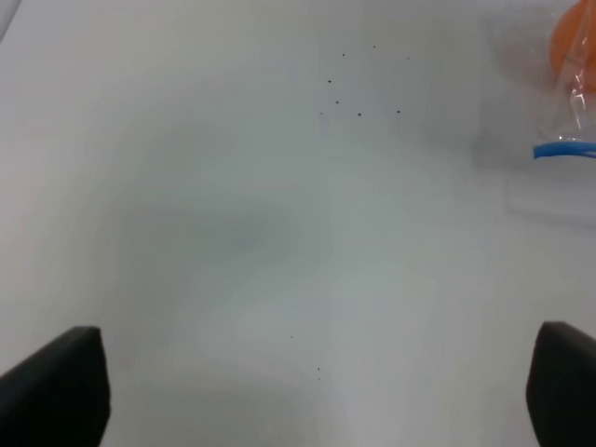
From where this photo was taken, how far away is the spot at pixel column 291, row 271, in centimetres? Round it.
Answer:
about 43 centimetres
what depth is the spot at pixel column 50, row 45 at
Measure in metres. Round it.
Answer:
about 0.53 metres
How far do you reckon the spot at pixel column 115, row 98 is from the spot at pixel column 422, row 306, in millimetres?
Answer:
about 319 millimetres
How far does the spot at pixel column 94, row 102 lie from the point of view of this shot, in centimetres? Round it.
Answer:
about 50 centimetres
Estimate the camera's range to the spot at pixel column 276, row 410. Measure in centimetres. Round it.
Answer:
about 37 centimetres
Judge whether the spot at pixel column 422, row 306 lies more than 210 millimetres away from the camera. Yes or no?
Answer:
yes
